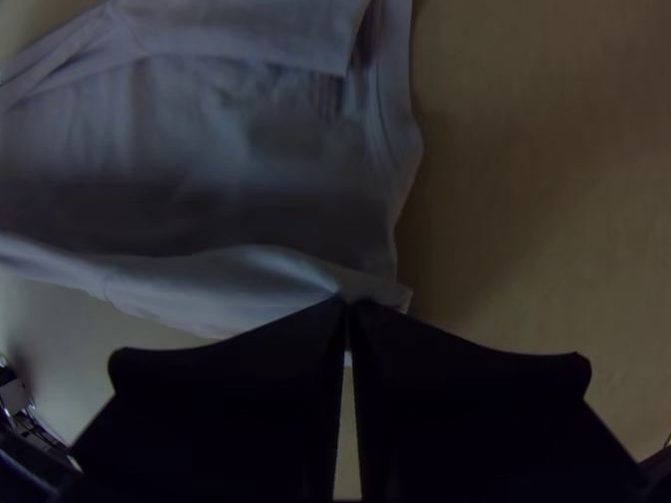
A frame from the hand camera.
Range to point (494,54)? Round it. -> Roughly 7 inches from the viewpoint.
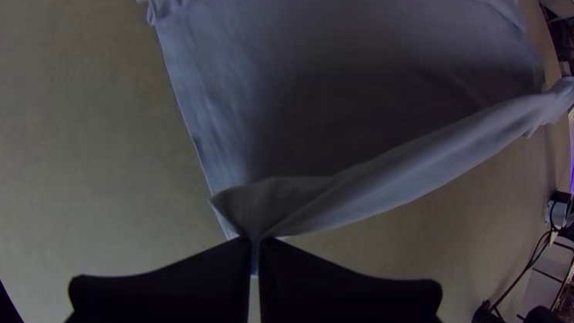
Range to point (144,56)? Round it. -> Roughly 7 inches from the viewpoint.
